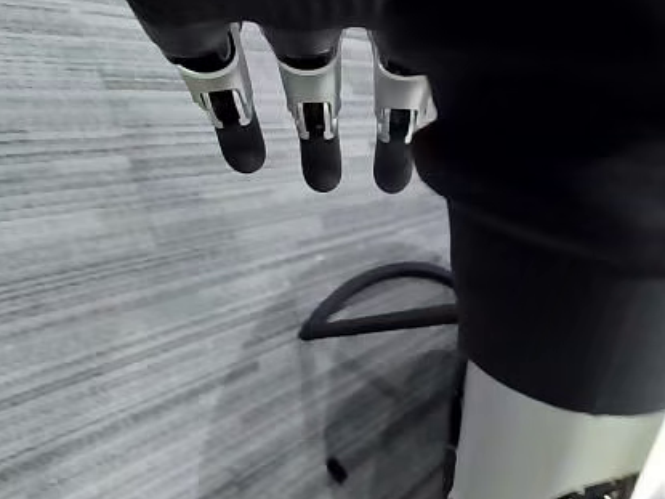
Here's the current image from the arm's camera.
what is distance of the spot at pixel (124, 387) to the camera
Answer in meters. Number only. 0.66
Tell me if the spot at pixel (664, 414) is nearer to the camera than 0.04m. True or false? False.
